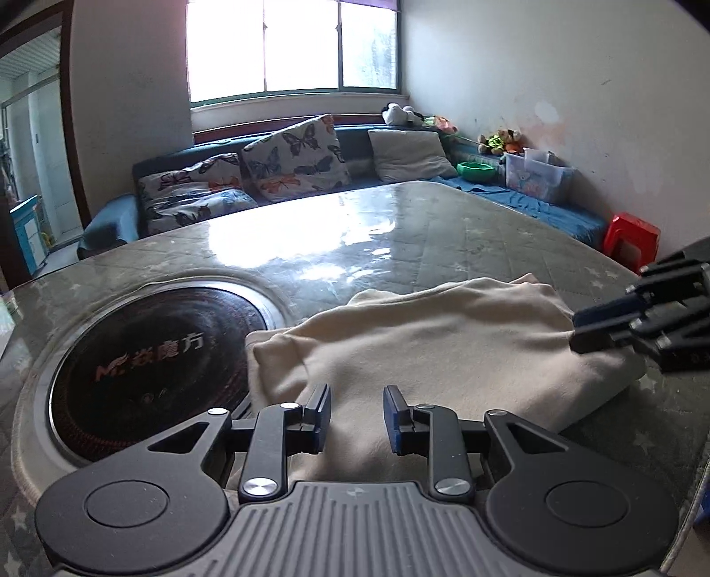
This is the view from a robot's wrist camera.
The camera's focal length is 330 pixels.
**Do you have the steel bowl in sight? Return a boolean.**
False

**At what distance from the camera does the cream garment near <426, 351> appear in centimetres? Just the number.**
21

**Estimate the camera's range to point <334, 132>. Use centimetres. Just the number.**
187

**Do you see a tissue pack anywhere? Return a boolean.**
False

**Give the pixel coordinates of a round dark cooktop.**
<151, 369>

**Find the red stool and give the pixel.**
<632, 239>

